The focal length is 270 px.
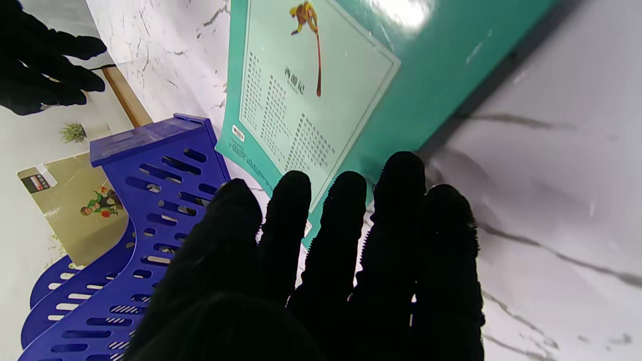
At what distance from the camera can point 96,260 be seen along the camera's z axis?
35.6 centimetres

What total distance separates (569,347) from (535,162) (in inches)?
3.00

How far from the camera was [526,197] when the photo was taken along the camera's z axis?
94mm

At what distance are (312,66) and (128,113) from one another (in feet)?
3.405

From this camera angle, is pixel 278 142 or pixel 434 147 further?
pixel 278 142

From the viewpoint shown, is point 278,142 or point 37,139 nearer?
point 278,142

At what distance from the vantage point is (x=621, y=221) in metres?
0.077

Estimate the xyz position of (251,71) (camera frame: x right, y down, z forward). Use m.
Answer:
(-0.043, -0.086, 0.199)

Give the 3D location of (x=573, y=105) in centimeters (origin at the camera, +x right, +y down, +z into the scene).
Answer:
(7.3, -2.3, 7.4)

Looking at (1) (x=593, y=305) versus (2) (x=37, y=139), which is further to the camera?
(2) (x=37, y=139)

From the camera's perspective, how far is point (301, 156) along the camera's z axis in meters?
0.196

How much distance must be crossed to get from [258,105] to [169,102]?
30.9 cm

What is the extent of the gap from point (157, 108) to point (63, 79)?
31.9cm

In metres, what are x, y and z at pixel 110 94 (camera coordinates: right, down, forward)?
(-0.724, -0.344, 0.984)

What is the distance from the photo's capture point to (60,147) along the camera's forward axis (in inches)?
32.14

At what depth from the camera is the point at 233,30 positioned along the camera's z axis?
19.2cm

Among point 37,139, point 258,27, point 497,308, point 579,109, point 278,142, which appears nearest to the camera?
point 579,109

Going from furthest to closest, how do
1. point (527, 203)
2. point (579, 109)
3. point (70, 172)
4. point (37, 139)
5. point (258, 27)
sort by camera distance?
point (37, 139) → point (70, 172) → point (258, 27) → point (527, 203) → point (579, 109)

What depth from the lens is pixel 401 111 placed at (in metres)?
0.115

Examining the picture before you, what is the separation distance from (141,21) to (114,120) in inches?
27.36

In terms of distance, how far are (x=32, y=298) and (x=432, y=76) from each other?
1.866ft

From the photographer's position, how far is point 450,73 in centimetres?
9.2

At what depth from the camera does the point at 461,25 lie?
0.085 metres
